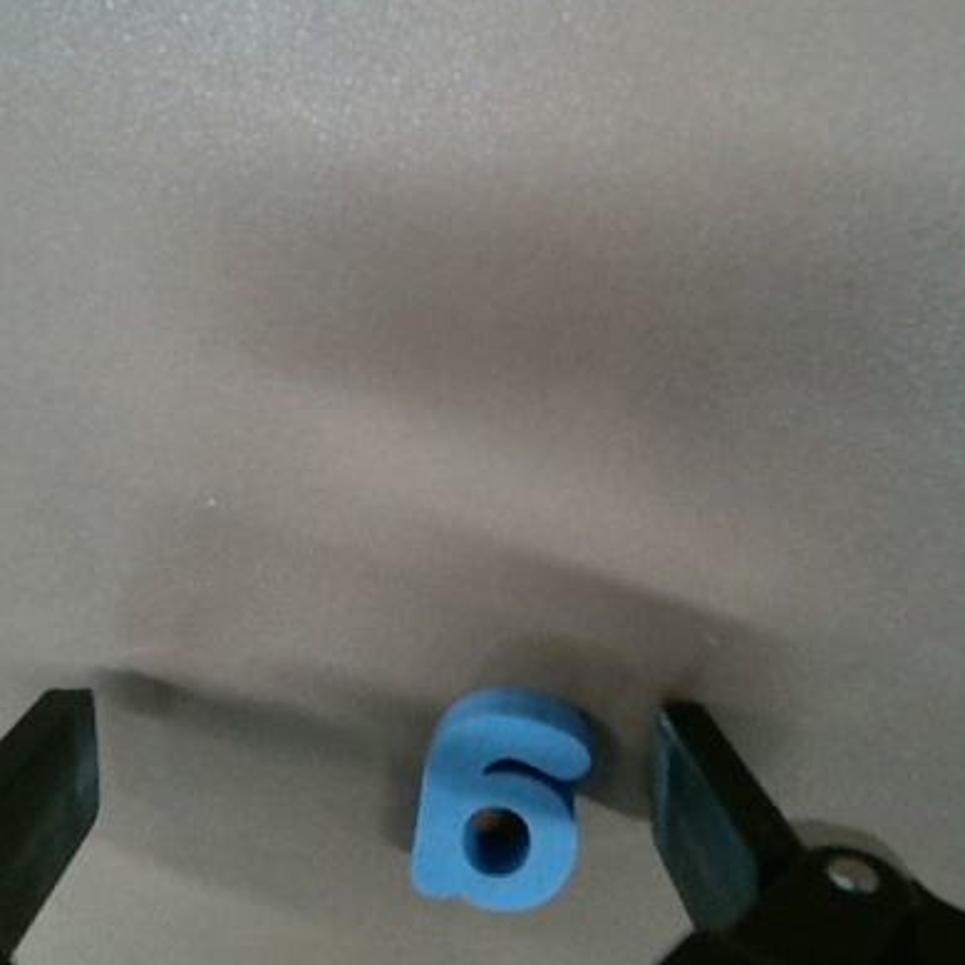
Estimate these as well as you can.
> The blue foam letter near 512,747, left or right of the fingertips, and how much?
It's 21 mm right.
